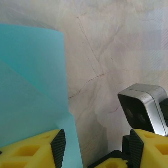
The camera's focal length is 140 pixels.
For the paper at (x=20, y=87), give the up-or-down offset from the gripper's boresight in the wrist image. Tell me briefly.
Answer:
A correction of 3.8 centimetres up.
Does reaching the paper at (x=20, y=87) mean moving the hand left or right? Tell me briefly.
Answer:
Left, I think.
